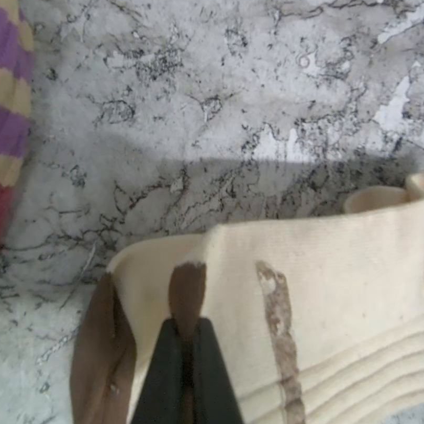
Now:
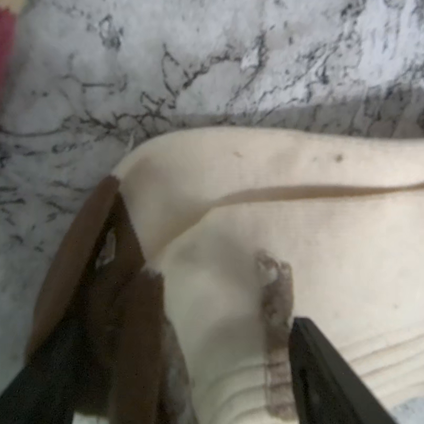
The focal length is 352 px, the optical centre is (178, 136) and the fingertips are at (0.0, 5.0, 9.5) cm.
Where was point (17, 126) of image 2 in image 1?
[14, 244]
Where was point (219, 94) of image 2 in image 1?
[155, 211]
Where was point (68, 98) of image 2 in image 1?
[49, 222]
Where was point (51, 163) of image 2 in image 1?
[38, 267]
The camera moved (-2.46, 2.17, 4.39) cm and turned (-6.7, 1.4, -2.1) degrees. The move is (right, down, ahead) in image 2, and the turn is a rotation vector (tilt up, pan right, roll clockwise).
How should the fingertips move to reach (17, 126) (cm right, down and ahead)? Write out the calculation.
Match in image 1: (14, 244)
Lens distortion: small, but non-square pixels can throw off triangulation
Estimated depth: about 8.8 cm
Right of the camera = (x - centre x) * depth / focal length = (17 - 178) * 8.8 / 352 = -4.0 cm
Down from the camera = (y - centre y) * depth / focal length = (126 - 136) * 8.8 / 352 = -0.2 cm
From the fingertips = (right, down, depth) - fingertips = (-4.0, -0.2, 8.8) - (0.0, 5.0, 9.5) = (-4.0, -5.2, -0.7) cm
Between the fingers? no
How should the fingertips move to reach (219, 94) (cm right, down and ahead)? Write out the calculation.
Match in image 1: (155, 211)
Lens distortion: small
Corrected for the turn = (155, 211) rotated by (6.7, -1.4, 2.1) degrees = (145, 168)
Disparity in x = 145 - 219 = -74 px
Pixels from centre = 145 - 178 = -33 px
Depth = (focal length * move right - pixels from centre * move ahead) / disparity = (352 * (-2.46) - (-33) * 4.39) / (-74) = (-865.92 - (-144.87)) / (-74) = -721.05 / (-74) = 9.7 cm
Right of the camera = (x - centre x) * depth / focal length = (219 - 178) * 9.7 / 352 = 1.1 cm
Down from the camera = (y - centre y) * depth / focal length = (94 - 136) * 9.7 / 352 = -1.2 cm
From the fingertips = (right, down, depth) - fingertips = (1.1, -1.2, 9.7) - (0.0, 5.0, 9.5) = (1.1, -6.2, 0.2) cm
Between the fingers? no
